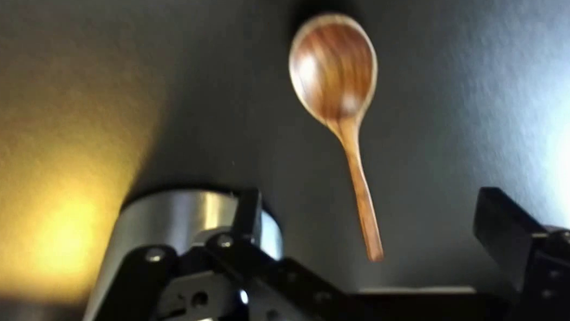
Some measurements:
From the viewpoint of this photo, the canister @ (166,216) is 264 millimeters away.
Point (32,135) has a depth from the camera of 235 millimeters.
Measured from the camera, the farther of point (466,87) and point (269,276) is point (466,87).
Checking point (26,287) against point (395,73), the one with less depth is point (395,73).
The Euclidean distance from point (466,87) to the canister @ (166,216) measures 200 millimeters.
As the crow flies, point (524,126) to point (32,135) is 292 millimeters.
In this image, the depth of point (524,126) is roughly 237 millimeters.
